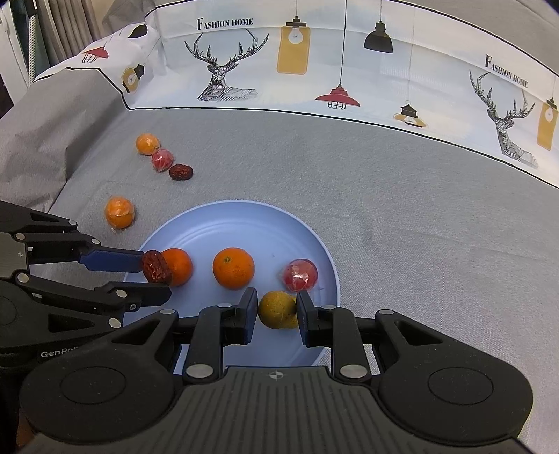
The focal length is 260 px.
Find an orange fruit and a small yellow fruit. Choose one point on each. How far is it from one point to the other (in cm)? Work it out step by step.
Orange fruit: pixel (233, 264), depth ≈ 22.1 cm
Small yellow fruit: pixel (276, 306), depth ≈ 13.8 cm
Offset in the image plane ≈ 3.9 cm
Depth offset = 22.1 - 13.8 = 8.3 cm
Distance = √(offset in the image plane² + depth offset²) = √(3.9² + 8.3²) = 9.2 cm
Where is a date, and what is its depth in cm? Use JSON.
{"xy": [156, 270], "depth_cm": 18.0}
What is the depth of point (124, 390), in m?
0.04
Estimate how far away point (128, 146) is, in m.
0.39
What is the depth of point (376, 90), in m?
0.42
